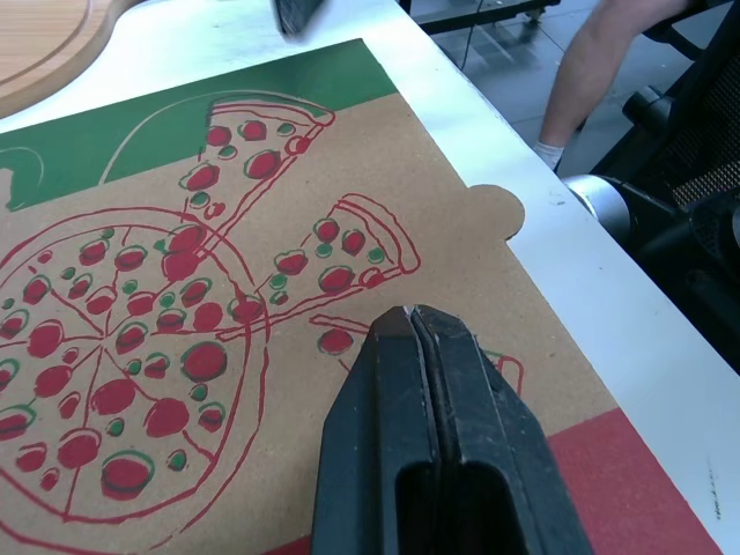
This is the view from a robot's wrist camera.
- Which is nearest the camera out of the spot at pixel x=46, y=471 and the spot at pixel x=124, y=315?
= spot at pixel x=46, y=471
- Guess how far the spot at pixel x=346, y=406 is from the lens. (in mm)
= 68
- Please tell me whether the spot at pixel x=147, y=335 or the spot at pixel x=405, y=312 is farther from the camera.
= spot at pixel x=147, y=335
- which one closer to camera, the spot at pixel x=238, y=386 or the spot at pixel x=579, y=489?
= spot at pixel x=579, y=489
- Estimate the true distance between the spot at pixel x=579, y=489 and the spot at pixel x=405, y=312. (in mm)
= 44
